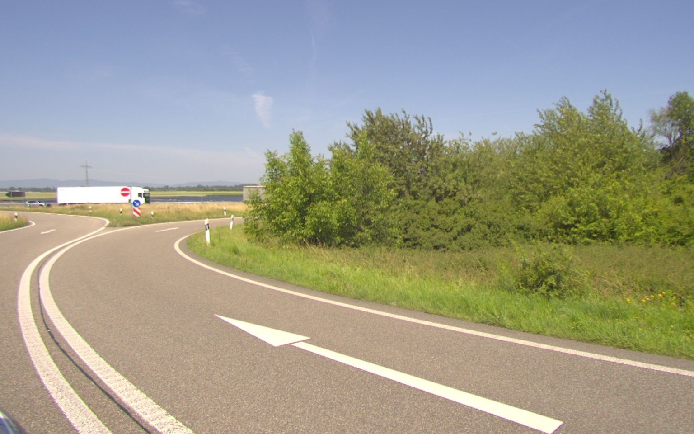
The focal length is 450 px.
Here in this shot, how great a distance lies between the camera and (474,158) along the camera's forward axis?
88.6ft

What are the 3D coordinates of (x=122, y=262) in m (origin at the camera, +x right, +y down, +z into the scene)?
(-6.57, 1.29, 13.54)

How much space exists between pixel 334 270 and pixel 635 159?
23533 millimetres

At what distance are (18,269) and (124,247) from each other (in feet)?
23.4

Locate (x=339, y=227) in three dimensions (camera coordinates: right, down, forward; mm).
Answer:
(-289, 381, 17253)

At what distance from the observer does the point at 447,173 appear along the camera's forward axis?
87.5 ft

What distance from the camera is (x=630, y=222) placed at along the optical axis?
1962 centimetres

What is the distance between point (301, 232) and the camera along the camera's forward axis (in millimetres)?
16861

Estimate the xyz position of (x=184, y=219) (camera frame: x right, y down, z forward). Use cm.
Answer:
(-1515, 23, 4267)

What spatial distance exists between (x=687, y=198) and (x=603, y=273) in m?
16.9

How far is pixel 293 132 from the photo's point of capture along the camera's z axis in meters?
18.4

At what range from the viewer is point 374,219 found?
17730mm

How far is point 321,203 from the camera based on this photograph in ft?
59.5

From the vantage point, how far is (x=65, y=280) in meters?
10.1

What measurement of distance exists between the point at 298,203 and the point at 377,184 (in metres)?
4.14

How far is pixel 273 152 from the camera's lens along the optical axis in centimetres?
1755

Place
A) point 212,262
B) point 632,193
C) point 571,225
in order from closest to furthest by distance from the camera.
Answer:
1. point 212,262
2. point 571,225
3. point 632,193

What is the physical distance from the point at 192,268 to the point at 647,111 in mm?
70412

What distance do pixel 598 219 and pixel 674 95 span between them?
176 feet

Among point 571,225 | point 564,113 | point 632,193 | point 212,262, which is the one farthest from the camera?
point 564,113

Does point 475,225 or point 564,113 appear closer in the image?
point 475,225

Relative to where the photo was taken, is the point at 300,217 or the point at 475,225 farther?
the point at 475,225

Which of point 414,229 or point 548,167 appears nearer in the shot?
point 414,229
